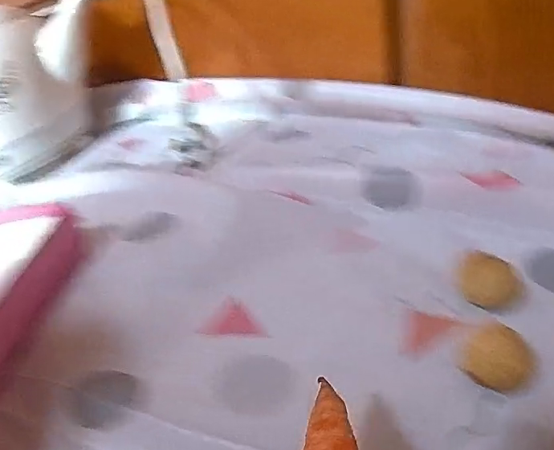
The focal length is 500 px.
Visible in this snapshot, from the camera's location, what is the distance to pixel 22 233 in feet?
0.909

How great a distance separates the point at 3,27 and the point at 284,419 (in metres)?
0.412

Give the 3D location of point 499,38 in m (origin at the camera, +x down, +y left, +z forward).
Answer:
(-0.164, -0.170, 0.357)

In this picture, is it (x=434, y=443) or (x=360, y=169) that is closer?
(x=434, y=443)

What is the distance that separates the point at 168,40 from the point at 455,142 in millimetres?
220

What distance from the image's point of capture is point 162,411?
17.0cm

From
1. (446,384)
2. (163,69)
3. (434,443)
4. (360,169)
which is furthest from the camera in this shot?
(163,69)

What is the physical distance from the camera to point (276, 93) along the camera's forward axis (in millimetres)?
414

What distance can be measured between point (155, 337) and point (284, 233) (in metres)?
0.091

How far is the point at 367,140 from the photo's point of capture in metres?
0.365

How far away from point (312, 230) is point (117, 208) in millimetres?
126

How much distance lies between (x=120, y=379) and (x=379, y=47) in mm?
342

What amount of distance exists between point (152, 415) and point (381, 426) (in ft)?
0.276

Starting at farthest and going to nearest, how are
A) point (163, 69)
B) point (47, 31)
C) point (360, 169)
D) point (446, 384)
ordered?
point (163, 69) → point (47, 31) → point (360, 169) → point (446, 384)

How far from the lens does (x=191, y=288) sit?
23.0 cm

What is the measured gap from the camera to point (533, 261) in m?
0.234

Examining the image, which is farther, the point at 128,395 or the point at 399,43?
the point at 399,43

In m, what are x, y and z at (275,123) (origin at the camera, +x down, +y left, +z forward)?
(-0.088, 0.002, 0.420)

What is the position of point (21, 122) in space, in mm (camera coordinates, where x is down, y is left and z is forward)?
(-103, 220, 389)

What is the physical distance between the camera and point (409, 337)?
19.7cm

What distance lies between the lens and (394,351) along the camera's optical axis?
0.625 feet

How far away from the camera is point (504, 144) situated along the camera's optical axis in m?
0.346
